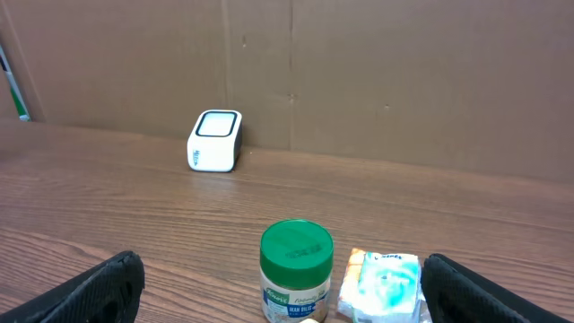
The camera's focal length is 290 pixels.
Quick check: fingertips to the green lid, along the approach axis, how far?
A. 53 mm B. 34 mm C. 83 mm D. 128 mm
D. 128 mm
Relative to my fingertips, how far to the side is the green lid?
right by 11 mm
